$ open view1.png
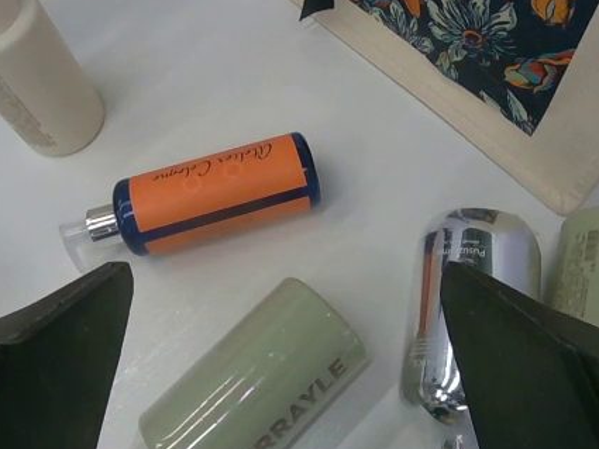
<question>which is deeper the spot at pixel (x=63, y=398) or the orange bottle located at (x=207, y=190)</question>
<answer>orange bottle located at (x=207, y=190)</answer>
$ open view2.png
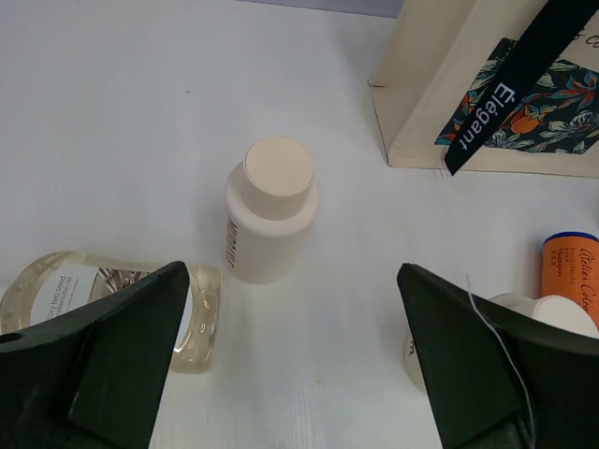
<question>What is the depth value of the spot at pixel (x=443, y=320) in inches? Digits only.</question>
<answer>4.3</answer>
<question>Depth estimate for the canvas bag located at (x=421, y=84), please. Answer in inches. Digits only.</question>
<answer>15.3</answer>
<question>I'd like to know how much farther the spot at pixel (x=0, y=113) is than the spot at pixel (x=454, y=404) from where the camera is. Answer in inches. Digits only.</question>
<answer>10.9</answer>
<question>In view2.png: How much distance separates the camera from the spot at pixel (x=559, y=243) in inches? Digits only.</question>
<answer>15.8</answer>
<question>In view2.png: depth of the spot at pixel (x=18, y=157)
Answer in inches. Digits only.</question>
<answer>14.2</answer>
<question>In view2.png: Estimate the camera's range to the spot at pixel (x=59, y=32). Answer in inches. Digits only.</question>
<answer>17.3</answer>
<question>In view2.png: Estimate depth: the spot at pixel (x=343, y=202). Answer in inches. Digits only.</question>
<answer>16.3</answer>
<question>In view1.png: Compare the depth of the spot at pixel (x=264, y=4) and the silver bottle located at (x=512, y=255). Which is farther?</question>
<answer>spot at pixel (x=264, y=4)</answer>
